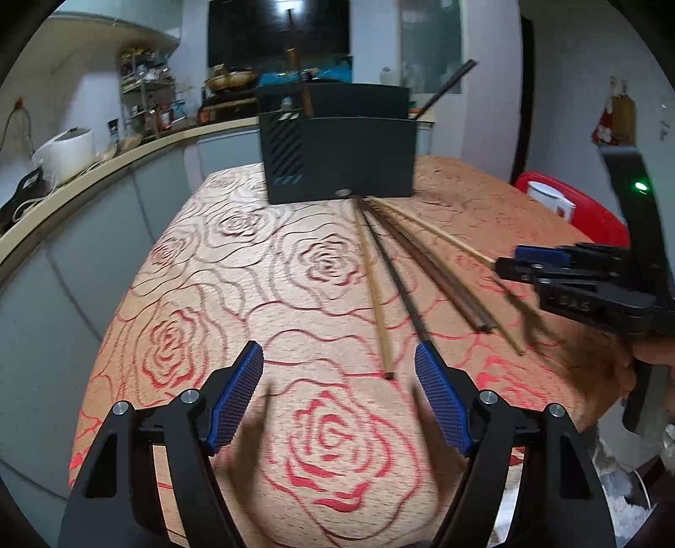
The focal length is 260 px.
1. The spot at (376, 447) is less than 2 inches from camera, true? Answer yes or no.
no
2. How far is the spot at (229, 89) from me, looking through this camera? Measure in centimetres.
approximately 96.5 centimetres
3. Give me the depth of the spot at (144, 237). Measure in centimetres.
approximately 68.9 centimetres
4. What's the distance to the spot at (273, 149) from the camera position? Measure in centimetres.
approximately 28.9 centimetres
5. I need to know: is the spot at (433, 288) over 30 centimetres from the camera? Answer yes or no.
no
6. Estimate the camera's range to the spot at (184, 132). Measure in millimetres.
approximately 895 millimetres
